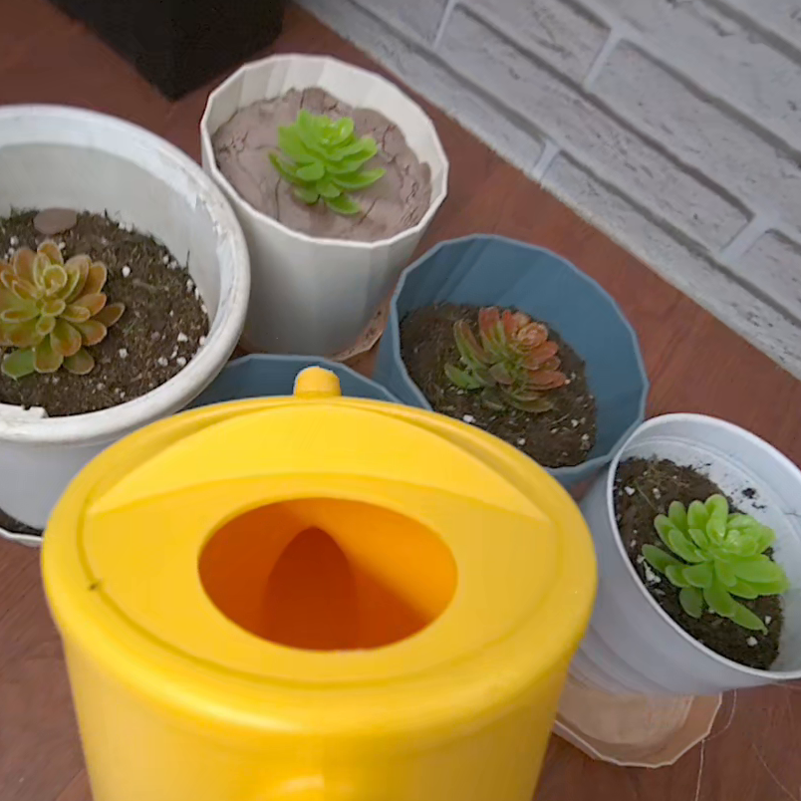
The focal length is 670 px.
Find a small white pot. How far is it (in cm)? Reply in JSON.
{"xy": [638, 652], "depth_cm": 32.5}
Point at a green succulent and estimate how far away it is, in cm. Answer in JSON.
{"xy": [326, 166], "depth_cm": 36.9}
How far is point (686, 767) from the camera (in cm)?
40.4
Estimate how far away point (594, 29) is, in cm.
52.9
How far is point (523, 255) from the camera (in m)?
0.375
